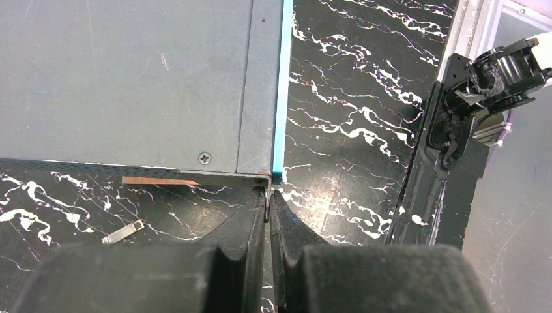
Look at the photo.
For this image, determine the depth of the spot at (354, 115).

approximately 49.1 cm

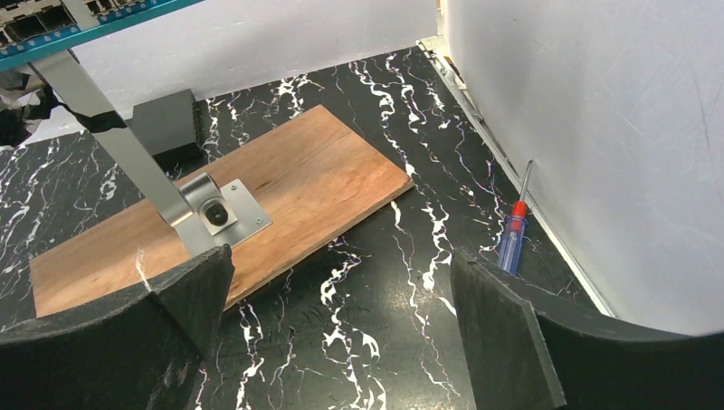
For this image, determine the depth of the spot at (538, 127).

approximately 44.4 cm

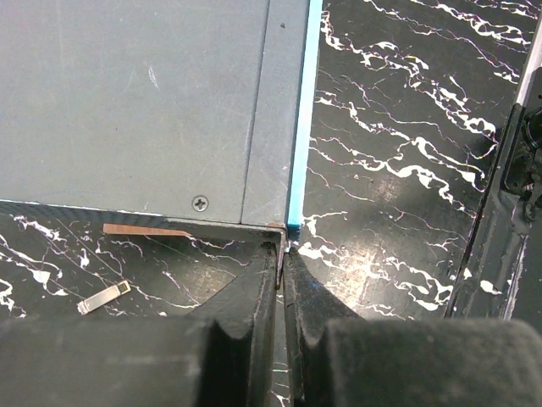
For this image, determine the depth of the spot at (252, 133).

approximately 12.7 cm

